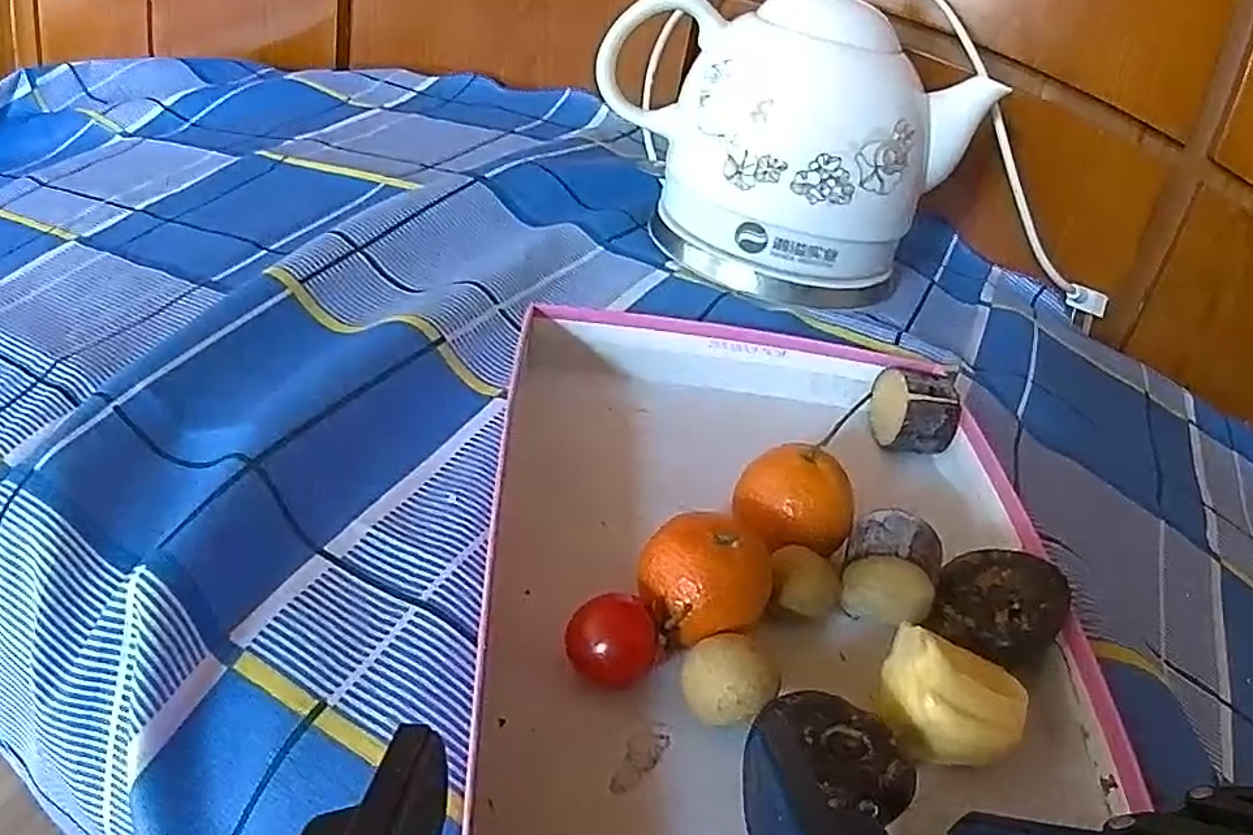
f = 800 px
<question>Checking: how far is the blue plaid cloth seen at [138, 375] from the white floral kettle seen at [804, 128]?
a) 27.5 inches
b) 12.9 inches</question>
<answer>b</answer>
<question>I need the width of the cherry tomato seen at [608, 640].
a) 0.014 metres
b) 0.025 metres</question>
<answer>b</answer>
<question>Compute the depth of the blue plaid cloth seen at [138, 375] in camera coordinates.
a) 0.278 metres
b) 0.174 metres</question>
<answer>a</answer>
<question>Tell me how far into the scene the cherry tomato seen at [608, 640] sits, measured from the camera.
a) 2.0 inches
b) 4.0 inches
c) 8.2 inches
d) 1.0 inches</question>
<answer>c</answer>
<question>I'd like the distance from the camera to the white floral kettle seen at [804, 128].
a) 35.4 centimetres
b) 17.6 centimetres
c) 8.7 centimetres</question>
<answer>a</answer>
